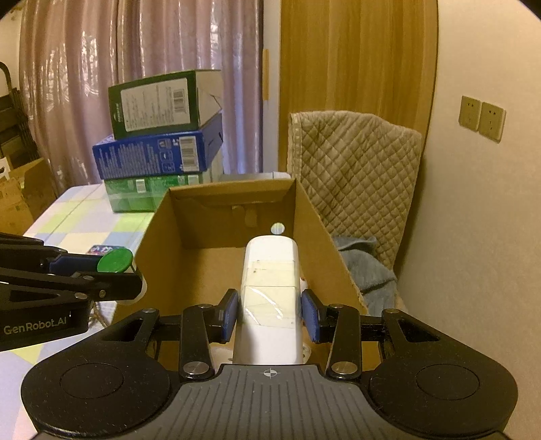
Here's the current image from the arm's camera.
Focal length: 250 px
Say the depth of the spot at [471, 148]. The spot at [471, 148] sits 50 centimeters from the camera.
Is the spot at [200, 166] farther from the camera than the spot at [118, 45], or is it the other way around? Measured from the camera, the farther of the spot at [200, 166] and the spot at [118, 45] is the spot at [118, 45].
which of the spot at [230, 143] and the spot at [279, 268] does the camera see from farther away Seen from the camera, of the spot at [230, 143] and the spot at [279, 268] the further one is the spot at [230, 143].
Report the depth value at the spot at [377, 134]. The scene depth at the spot at [377, 134] is 63 centimeters.
Would you say the spot at [128, 43] lies more than 200 centimeters from where the camera is? Nope
